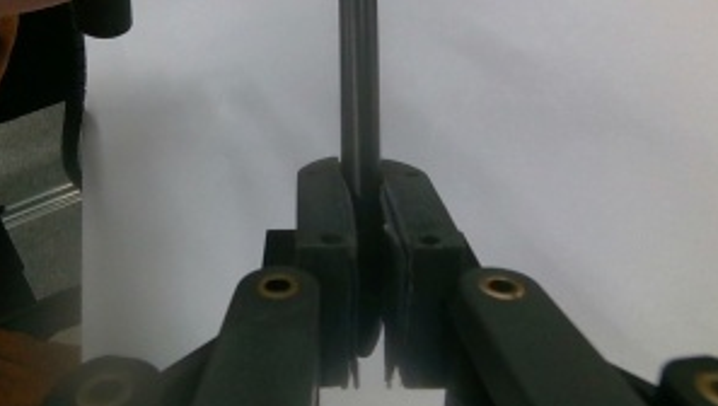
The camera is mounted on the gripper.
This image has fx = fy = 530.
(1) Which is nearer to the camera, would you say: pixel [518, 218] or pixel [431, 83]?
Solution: pixel [518, 218]
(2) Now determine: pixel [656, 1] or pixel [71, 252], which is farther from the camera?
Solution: pixel [71, 252]
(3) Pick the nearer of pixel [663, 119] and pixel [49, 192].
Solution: pixel [663, 119]
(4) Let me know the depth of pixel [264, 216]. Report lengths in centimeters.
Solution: 24.7
